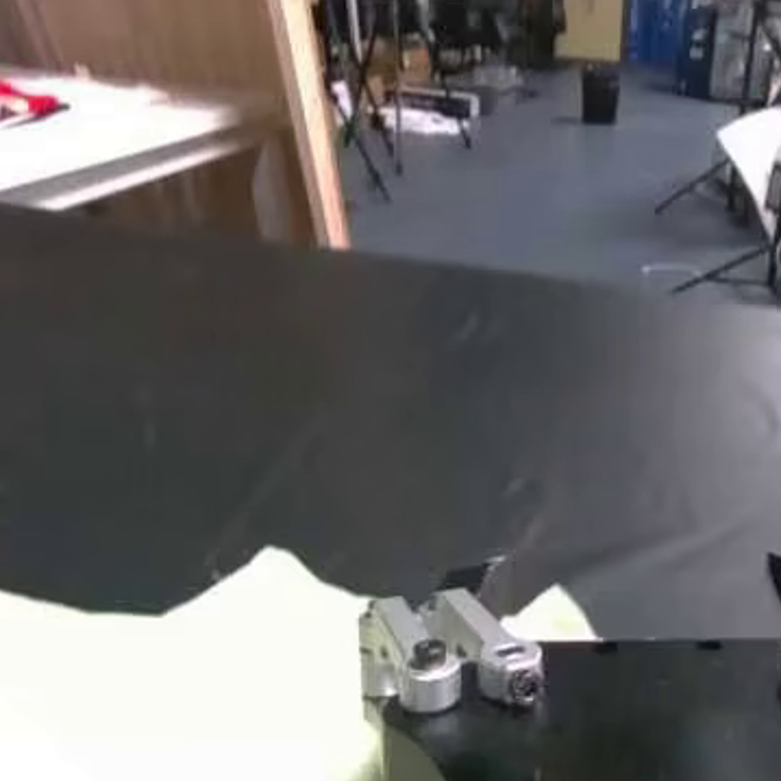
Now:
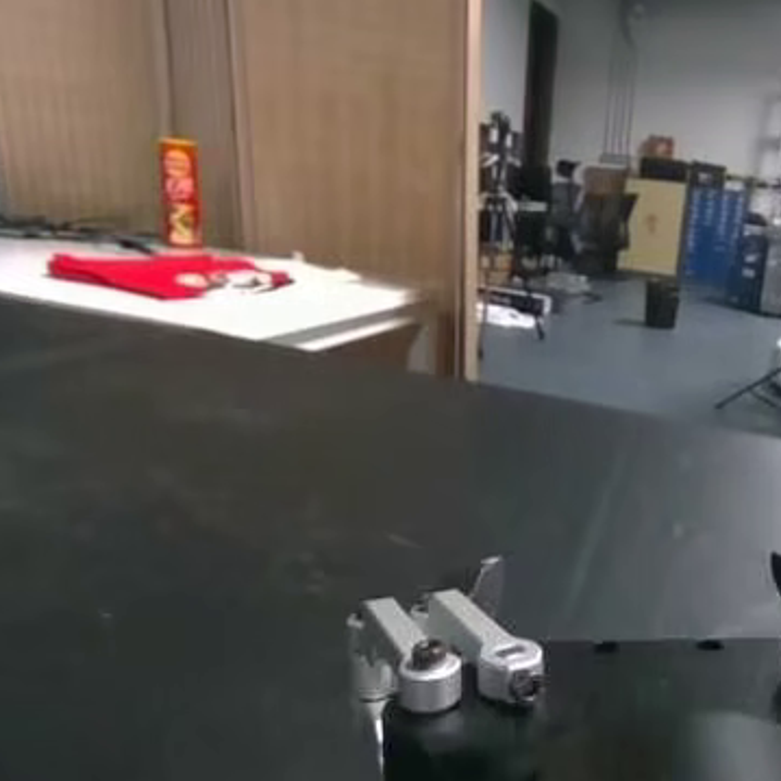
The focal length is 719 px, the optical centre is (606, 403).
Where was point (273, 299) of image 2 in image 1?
[36, 132]
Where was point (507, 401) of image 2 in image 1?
[269, 259]
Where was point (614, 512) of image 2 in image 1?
[334, 419]
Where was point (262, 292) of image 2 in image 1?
[18, 125]
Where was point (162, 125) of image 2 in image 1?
out of view
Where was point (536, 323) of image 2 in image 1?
[461, 128]
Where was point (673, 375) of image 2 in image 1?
[611, 177]
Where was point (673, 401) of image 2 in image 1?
[610, 207]
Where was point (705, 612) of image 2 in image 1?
[392, 574]
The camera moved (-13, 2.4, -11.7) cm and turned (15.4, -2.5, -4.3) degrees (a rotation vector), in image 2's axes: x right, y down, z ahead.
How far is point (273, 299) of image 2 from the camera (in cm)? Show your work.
In image 1: (36, 132)
Lens distortion: too large to triangulate
Depth by eye ≈ 104.0 cm
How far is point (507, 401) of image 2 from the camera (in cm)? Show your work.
In image 1: (269, 259)
Lens distortion: small
Without the rotation = (269, 259) rotated by (-15.4, 2.5, 4.3) degrees = (317, 432)
Disparity in x = 317 - 507 = -190 px
Pixels from centre = 317 - 606 = -289 px
Depth = (focal length · move right - pixels from centre · move ahead) / disparity = (719 · (-13) - (-289) · (-11.7)) / (-190) = (-9347 - 3381.3) / (-190) = -12728.3 / (-190) = 67.0 cm
